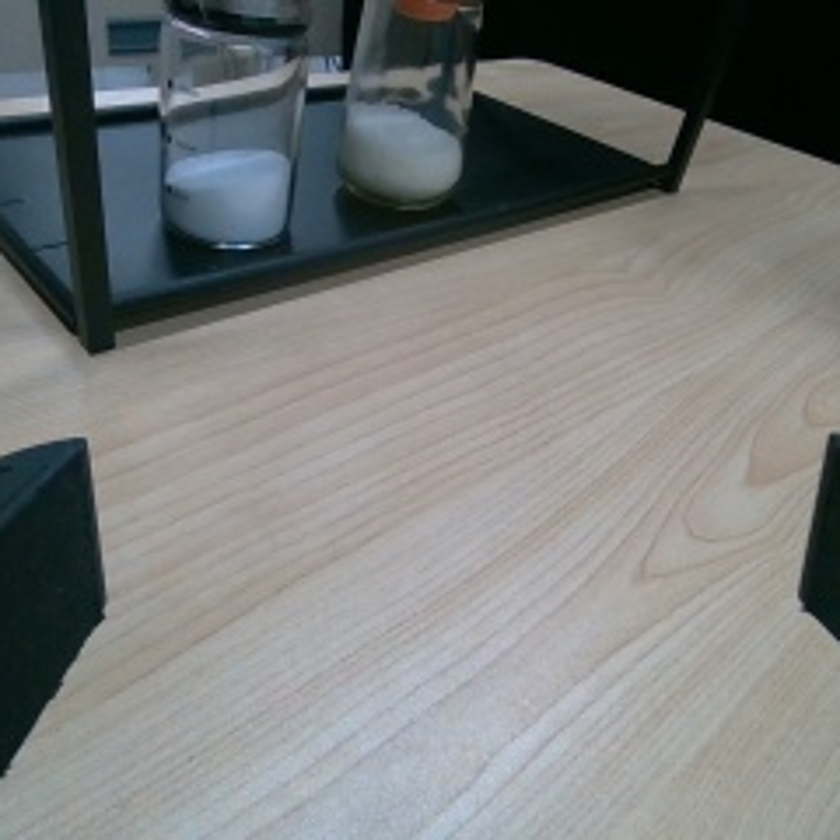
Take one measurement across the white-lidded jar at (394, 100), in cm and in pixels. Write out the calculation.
Actual size ~ 6.5 cm
Edges: (348, 96), (470, 108)
Apparent size = sqrt((470 - 348)**2 + (108 - 96)**2) = 123 px
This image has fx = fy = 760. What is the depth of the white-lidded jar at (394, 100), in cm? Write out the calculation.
Depth = focal length * actual size / apparent size = 760 * 6.5 / 123 = 40.2 cm
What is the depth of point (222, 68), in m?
0.315
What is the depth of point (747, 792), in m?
0.186
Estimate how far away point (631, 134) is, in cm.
65.4
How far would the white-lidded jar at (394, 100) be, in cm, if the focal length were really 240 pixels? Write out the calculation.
Depth = focal length * actual size / apparent size = 240 * 6.5 / 123 = 12.7 cm
